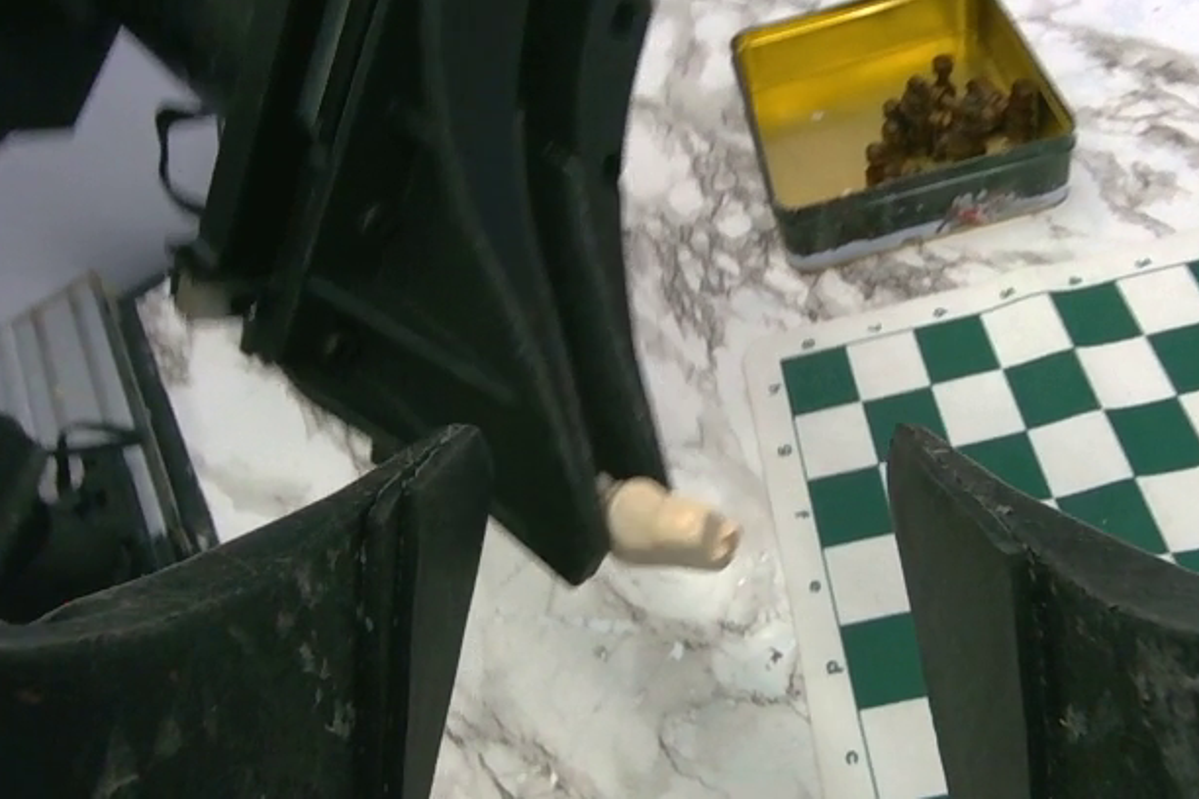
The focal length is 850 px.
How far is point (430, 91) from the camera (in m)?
0.147
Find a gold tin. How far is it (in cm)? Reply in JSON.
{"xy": [823, 63], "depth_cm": 58.2}
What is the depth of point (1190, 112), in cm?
50.9
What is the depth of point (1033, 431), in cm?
41.7
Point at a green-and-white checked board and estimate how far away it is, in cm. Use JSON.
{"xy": [1082, 369], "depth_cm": 42.9}
